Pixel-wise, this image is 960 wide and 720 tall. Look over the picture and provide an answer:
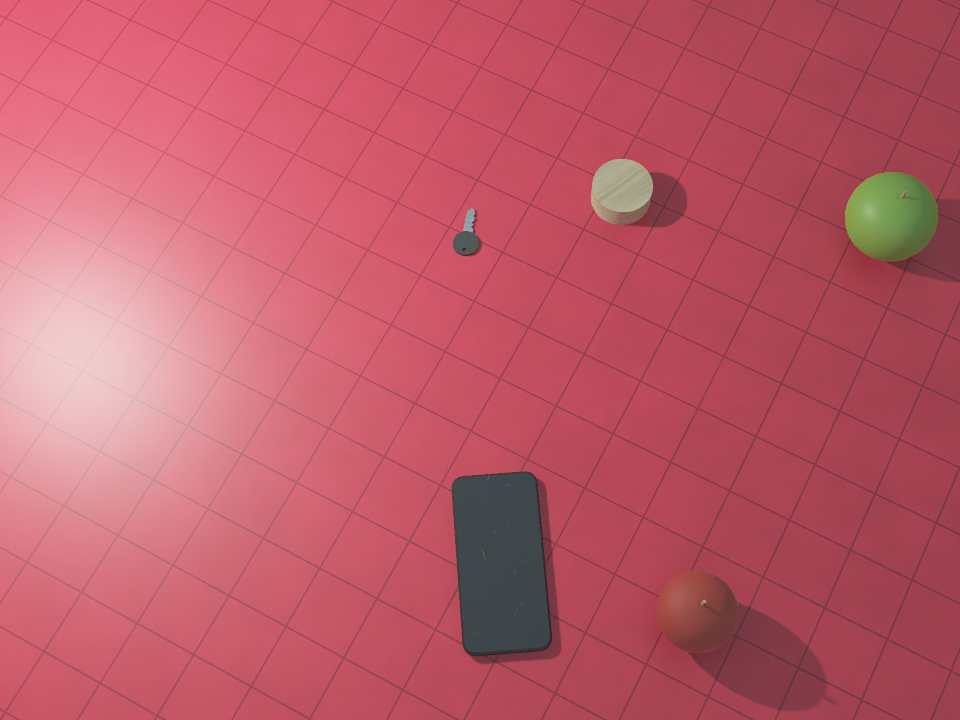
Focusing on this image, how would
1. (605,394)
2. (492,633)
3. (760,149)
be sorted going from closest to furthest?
1. (492,633)
2. (605,394)
3. (760,149)

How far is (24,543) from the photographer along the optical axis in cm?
114.2

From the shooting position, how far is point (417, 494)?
115.4 centimetres

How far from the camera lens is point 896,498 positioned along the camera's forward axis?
114.8 cm

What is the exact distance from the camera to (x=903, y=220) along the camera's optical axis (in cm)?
116.7

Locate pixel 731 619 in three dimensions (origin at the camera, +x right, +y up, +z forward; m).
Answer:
(0.191, -0.197, 1.065)

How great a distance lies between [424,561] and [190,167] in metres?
0.424

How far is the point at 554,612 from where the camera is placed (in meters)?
1.117

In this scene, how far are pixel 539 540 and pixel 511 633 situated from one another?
0.078m

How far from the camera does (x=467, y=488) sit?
1147 millimetres

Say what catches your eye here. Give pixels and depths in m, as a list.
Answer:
- cylinder [621,191]: 1.228 m

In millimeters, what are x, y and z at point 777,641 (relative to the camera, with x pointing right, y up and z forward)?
(235, -223, 1106)

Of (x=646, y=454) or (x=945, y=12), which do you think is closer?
(x=646, y=454)

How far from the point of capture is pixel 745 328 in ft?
3.954

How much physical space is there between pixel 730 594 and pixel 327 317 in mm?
414

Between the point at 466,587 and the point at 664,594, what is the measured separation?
0.517 ft

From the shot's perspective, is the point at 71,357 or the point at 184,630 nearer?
the point at 184,630

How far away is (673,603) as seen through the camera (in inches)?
41.99
